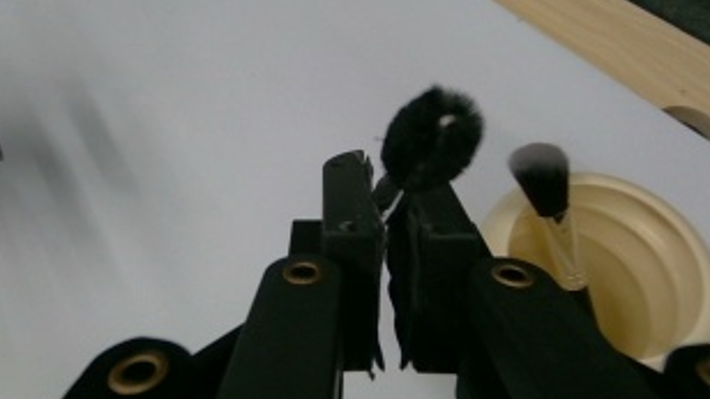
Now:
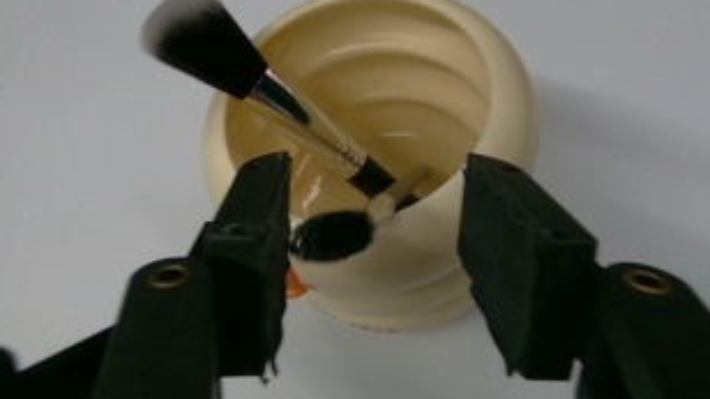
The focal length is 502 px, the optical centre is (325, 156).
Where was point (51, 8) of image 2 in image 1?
[304, 18]
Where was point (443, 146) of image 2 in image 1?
[609, 285]
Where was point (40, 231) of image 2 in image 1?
[264, 203]
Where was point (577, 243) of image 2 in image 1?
on the gripper
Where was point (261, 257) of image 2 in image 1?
on the gripper
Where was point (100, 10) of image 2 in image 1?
[345, 39]
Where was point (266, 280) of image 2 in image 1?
on the gripper
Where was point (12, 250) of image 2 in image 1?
[239, 208]
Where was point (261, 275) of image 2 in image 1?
on the gripper
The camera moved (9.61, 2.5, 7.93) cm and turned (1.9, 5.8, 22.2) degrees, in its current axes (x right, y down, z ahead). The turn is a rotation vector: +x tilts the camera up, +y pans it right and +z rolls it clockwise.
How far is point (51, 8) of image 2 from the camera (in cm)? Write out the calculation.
Same point in image 1: (304, 18)
Lens distortion: small
Without the rotation = (304, 18) rotated by (-1.9, -5.8, -22.2) degrees = (206, 61)
Parallax in x = 206 - 51 = 155 px
Pixels from centre = 206 - 325 = -119 px
Depth = (focal length × move right - pixels from centre × move ahead) / parallax = (502 × 9.61 - (-119) × 7.93) / 155 = (4824.22 - (-943.67)) / 155 = 5767.89 / 155 = 37.2 cm
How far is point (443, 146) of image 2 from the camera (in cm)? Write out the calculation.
Same point in image 1: (609, 285)
Lens distortion: small
Without the rotation = (609, 285) rotated by (-1.9, -5.8, -22.2) degrees = (576, 193)
Parallax in x = 576 - 443 = 133 px
Pixels from centre = 576 - 325 = 251 px
Depth = (focal length × move right - pixels from centre × move ahead) / parallax = (502 × 9.61 - 251 × 7.93) / 133 = (4824.22 - 1990.43) / 133 = 2833.79 / 133 = 21.3 cm
